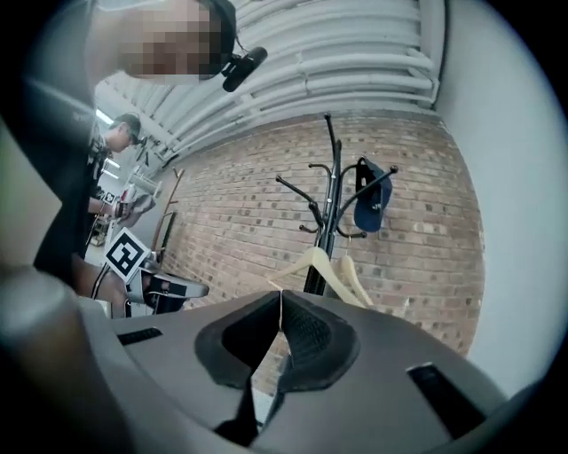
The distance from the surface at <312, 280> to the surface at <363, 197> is 0.39 m.
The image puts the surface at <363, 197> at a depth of 0.50 m.
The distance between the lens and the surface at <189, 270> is 1.00 m.
